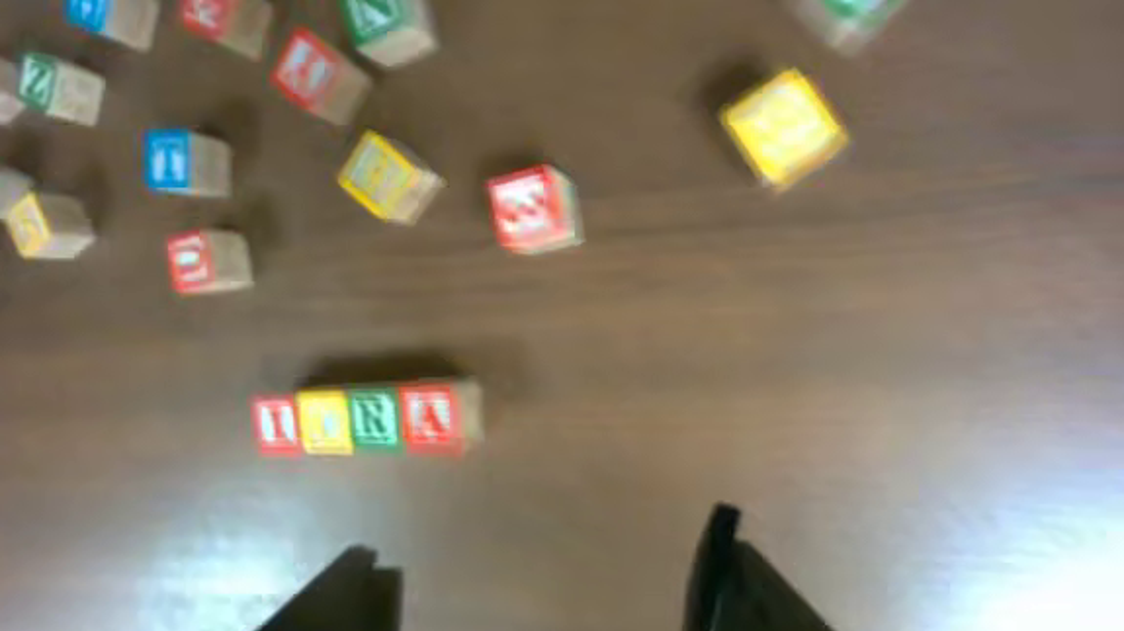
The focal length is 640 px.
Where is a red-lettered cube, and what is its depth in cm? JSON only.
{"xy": [274, 420], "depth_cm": 34.1}
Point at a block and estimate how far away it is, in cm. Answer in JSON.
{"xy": [788, 133], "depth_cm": 24.4}
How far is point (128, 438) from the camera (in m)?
0.42
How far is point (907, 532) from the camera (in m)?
0.27
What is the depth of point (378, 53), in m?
0.31
